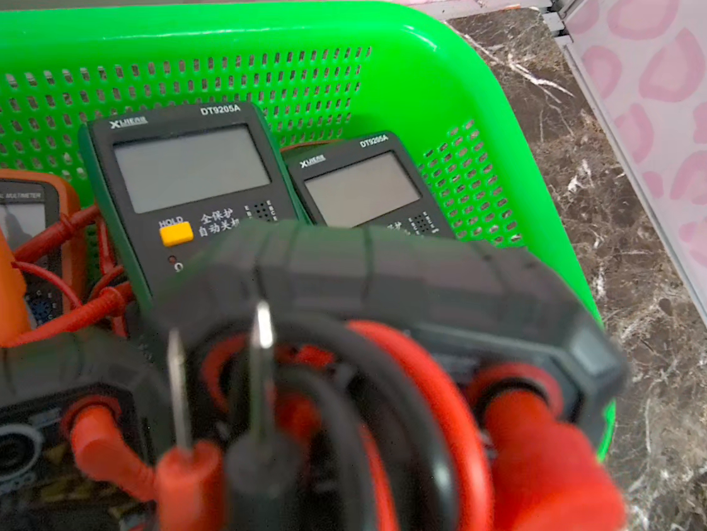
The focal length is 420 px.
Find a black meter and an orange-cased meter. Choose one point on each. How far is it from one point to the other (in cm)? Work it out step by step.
Black meter: pixel (185, 169), depth ≈ 19.1 cm
Orange-cased meter: pixel (29, 198), depth ≈ 20.3 cm
Offset in the image plane ≈ 8.0 cm
Depth offset = 20.3 − 19.1 = 1.2 cm
Total distance = √(offset in the image plane² + depth offset²) = √(8.0² + 1.2²) = 8.1 cm
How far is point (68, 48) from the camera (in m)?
0.181
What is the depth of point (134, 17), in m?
0.191
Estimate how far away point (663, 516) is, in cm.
33.4
